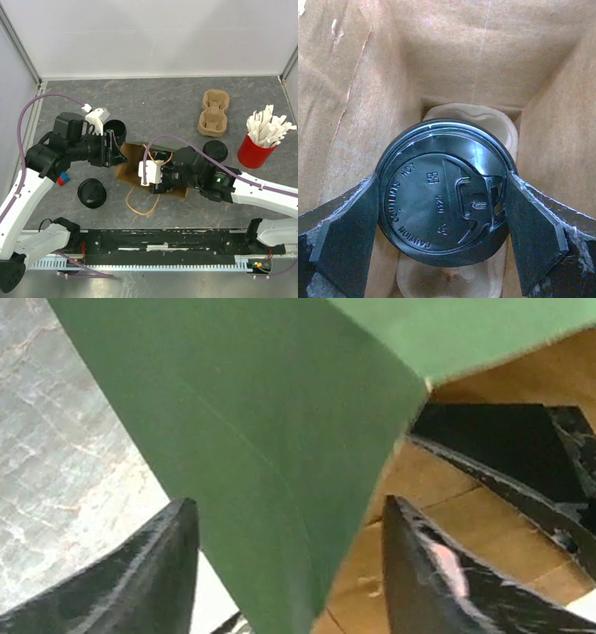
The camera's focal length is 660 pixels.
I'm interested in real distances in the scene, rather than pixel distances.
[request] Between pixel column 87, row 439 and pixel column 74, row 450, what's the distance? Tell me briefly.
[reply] Roughly 0.008 meters in a straight line.
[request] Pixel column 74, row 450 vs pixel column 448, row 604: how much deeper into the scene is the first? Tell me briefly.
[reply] Just about 0.263 meters.
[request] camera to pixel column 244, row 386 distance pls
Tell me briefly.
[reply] Its depth is about 0.145 meters.
